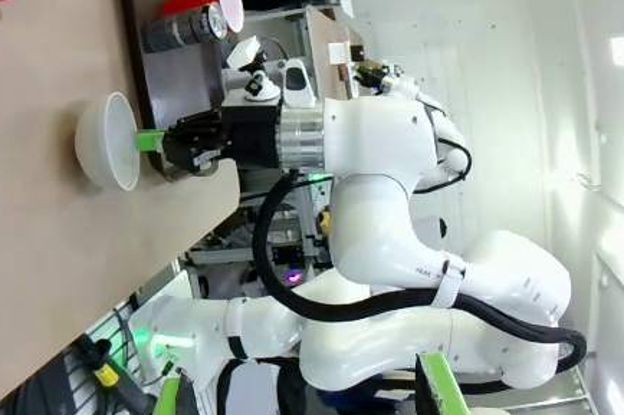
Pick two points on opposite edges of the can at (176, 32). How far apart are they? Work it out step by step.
True span ≈ 12.0 cm
Edge pixels: (145, 41), (224, 19)
Span in the image = √((224 - 145)² + (41 - 19)²) = 82 px
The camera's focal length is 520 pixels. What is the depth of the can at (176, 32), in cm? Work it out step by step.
Depth = focal length × true span / span in the image = 520 × 12.0 / 82 = 76.1 cm
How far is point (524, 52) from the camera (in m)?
4.027
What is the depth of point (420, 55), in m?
4.253
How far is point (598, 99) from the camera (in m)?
3.036
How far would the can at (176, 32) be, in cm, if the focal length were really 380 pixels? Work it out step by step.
Depth = focal length × true span / span in the image = 380 × 12.0 / 82 = 55.6 cm
